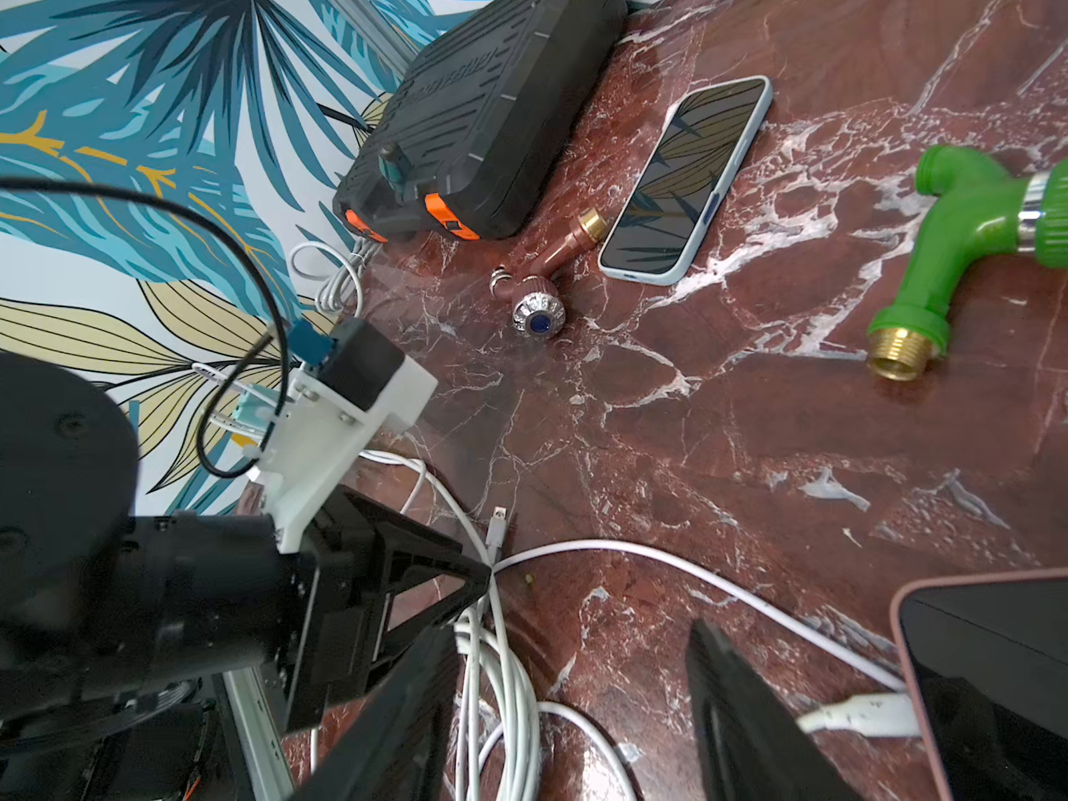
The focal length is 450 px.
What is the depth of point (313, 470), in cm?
18.8
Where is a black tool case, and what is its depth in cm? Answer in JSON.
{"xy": [484, 104], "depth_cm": 40.8}
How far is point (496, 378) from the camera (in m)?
0.37
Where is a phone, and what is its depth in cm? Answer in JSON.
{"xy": [715, 118], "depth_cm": 31.5}
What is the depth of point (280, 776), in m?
0.33
